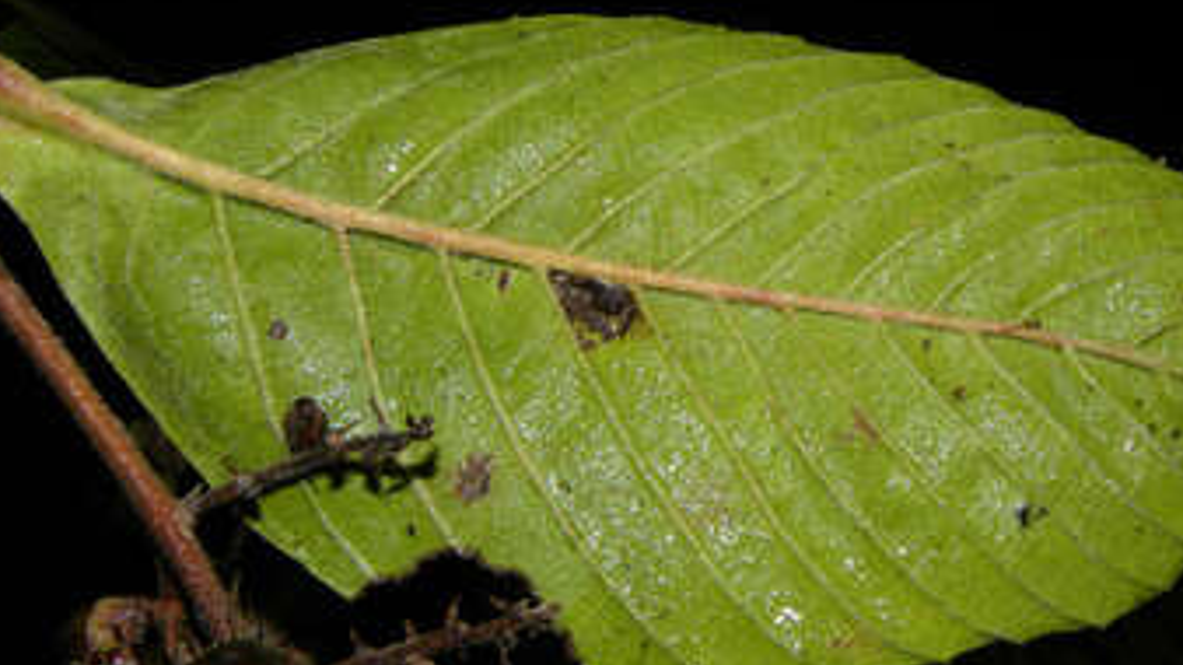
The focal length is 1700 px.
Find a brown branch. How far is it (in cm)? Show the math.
Location: (313, 463)
Edge pixels: (183, 505), (428, 432)
Apparent size = √((428 - 183)² + (505 - 432)²) = 256 px
Real size ≈ 2.0 cm
Distance = focal length × real size / apparent size = 1700 × 2.0 / 256 = 13.3 cm
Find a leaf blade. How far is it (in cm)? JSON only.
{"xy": [761, 376], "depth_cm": 13.3}
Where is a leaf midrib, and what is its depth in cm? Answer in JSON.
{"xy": [547, 257], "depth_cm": 13.5}
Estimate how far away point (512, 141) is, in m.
0.14
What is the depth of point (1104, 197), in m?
0.14
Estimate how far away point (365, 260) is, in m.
0.14
